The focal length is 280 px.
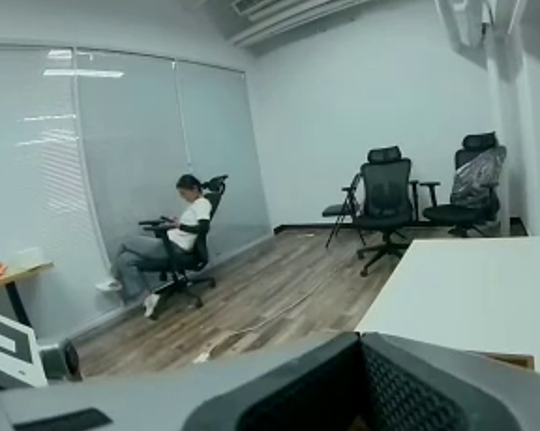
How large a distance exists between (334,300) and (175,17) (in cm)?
350.3

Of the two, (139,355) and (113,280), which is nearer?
(139,355)

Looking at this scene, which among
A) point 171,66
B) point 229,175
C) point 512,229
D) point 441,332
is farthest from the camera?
point 229,175

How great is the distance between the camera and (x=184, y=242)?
2619mm

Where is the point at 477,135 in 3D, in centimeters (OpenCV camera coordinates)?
(182.9, -73.0, 202.4)

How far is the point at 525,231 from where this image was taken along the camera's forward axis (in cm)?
200.3

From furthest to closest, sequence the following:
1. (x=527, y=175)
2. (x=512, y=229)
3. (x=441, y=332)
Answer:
(x=512, y=229), (x=527, y=175), (x=441, y=332)

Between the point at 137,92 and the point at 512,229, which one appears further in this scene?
the point at 137,92

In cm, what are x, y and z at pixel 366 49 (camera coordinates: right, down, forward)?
(102.4, -195.5, 285.6)

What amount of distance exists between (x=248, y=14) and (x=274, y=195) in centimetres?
243.4

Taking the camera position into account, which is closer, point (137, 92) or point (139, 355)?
point (139, 355)

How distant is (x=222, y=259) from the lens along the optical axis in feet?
11.884

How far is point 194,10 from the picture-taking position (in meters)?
3.171

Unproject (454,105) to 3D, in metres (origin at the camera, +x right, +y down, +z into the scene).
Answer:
(1.880, -1.176, 2.401)

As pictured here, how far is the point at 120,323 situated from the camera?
253.8 cm

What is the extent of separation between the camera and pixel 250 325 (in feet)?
6.703

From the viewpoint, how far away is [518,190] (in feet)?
6.878

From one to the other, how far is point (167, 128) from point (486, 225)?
3.534 metres

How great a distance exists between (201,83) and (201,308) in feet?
8.324

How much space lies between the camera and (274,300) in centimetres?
231.8

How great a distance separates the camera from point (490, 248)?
0.529 metres

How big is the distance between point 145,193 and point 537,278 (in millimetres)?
3128

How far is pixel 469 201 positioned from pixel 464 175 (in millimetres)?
262
